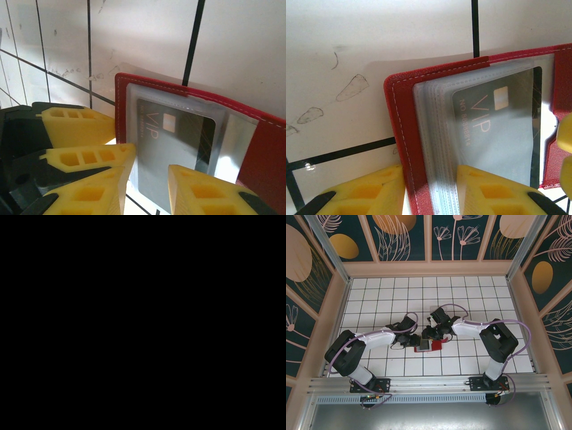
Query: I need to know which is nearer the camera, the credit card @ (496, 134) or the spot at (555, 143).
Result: the credit card @ (496, 134)
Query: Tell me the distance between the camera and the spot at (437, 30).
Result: 85 mm
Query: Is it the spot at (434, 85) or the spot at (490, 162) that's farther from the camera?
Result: the spot at (490, 162)
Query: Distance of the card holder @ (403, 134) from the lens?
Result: 82 mm
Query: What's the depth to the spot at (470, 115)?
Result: 86 mm
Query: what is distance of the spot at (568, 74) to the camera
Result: 111 mm
